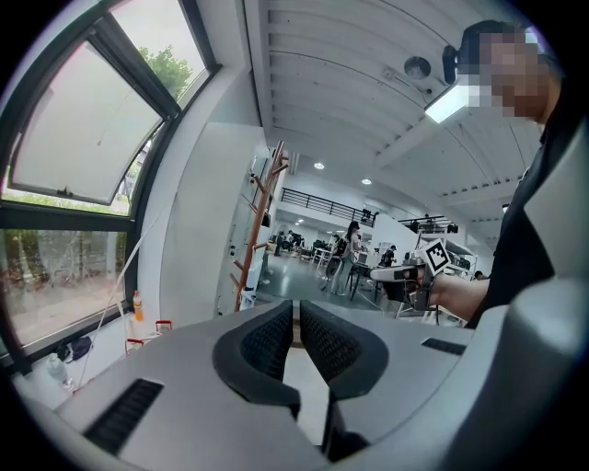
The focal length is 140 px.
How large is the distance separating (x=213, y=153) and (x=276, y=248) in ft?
11.29

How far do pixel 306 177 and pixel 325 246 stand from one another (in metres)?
2.22

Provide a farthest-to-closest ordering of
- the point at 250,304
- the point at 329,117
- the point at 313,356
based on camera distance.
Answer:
the point at 329,117 → the point at 250,304 → the point at 313,356

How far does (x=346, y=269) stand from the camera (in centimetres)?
283.3

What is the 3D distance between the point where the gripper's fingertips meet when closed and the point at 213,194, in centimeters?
83.1

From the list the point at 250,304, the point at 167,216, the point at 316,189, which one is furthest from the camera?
the point at 316,189

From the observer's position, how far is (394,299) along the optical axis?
0.927 feet

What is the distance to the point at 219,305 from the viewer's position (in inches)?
31.22

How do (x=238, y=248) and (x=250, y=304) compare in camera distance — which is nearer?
(x=250, y=304)

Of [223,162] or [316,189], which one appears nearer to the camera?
[223,162]

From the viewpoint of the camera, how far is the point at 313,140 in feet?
6.95

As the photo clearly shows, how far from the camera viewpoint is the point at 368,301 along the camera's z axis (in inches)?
107.42

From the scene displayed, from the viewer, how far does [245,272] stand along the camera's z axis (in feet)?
2.15

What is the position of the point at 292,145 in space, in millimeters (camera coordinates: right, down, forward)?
(-70, -1513, 2128)

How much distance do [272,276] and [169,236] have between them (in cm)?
251.0

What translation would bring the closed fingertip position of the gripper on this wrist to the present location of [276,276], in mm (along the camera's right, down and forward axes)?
(-456, 901, 2944)

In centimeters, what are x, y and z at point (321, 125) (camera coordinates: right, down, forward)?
(38.6, -166.7, 178.5)

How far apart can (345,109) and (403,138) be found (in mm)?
894

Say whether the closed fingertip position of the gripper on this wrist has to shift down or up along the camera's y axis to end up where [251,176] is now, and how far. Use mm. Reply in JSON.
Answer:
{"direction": "up", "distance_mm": 422}

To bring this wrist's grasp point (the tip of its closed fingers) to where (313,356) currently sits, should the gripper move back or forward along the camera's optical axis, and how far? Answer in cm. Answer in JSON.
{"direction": "back", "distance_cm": 2.8}

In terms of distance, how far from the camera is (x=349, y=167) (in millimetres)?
2275

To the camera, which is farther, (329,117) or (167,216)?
(329,117)

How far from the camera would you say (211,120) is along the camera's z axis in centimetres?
74.2

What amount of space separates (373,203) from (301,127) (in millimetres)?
3545

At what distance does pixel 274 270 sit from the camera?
332.5cm

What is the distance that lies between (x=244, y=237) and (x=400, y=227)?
5.52 metres

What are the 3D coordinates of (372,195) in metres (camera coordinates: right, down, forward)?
(2.446, -1.260, 4.067)
